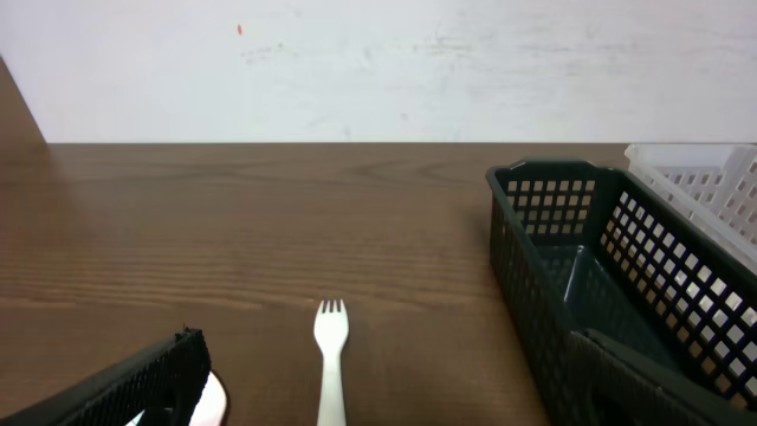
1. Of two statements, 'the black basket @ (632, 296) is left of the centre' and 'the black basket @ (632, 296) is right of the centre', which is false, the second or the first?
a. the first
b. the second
a. the first
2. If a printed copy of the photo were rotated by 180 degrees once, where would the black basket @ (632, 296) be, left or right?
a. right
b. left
b. left
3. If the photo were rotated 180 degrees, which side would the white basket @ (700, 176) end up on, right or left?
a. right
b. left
b. left
